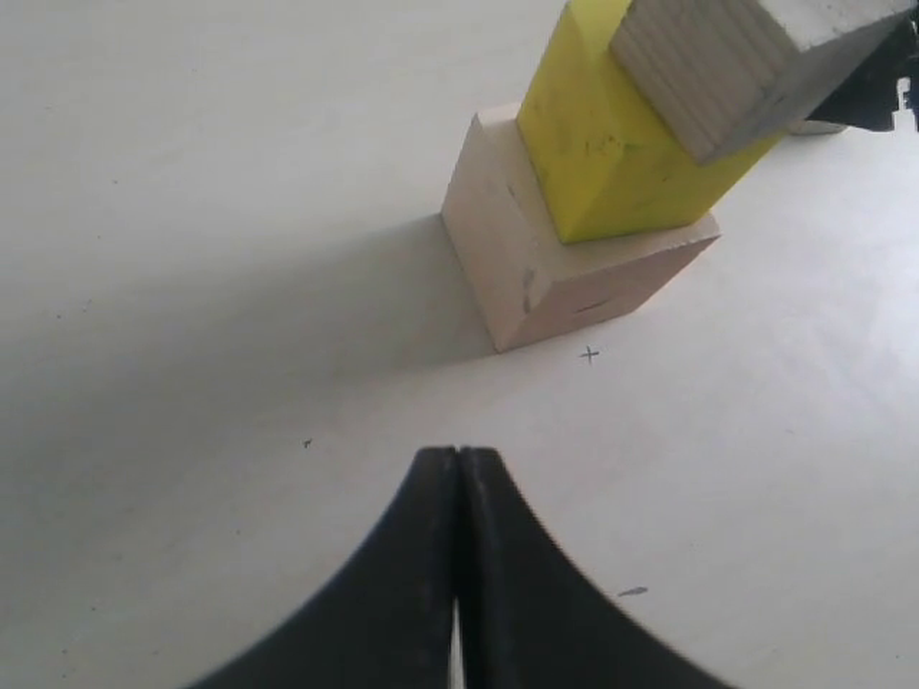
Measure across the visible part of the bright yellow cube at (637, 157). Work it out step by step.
Actual size: about 8.5 cm
Opposite edges: (538, 69), (702, 215)
Apparent size = sqrt((702 - 538)^2 + (215 - 69)^2) = 220 px
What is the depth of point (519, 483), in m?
0.308
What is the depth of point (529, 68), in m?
0.404
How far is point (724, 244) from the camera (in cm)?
38.3
